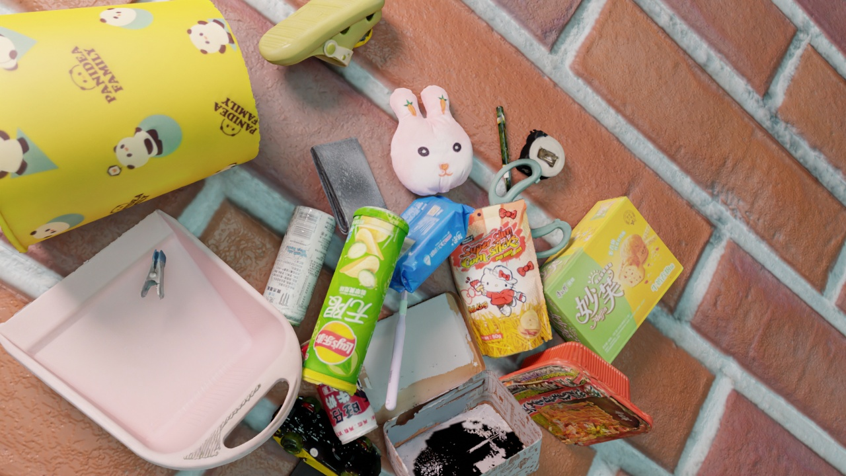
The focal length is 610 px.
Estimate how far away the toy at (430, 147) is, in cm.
84.8
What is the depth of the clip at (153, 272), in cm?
67.7
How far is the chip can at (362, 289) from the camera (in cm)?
72.5
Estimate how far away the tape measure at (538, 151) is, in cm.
92.0
